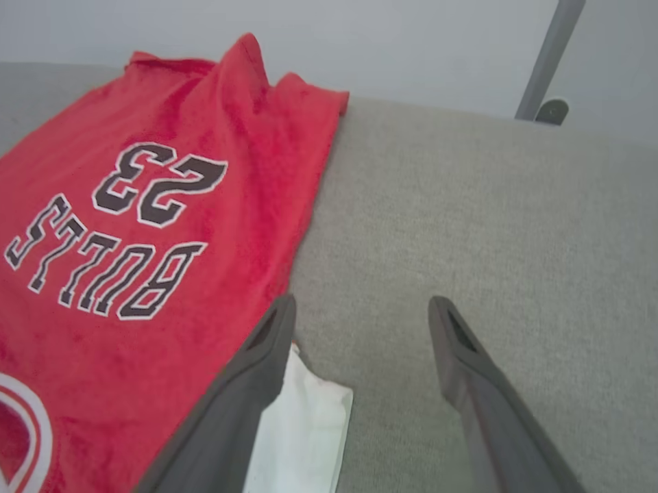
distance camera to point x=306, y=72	57 centimetres
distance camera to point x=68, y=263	27 centimetres
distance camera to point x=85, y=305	25 centimetres
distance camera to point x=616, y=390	18 centimetres
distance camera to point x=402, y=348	20 centimetres
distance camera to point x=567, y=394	18 centimetres
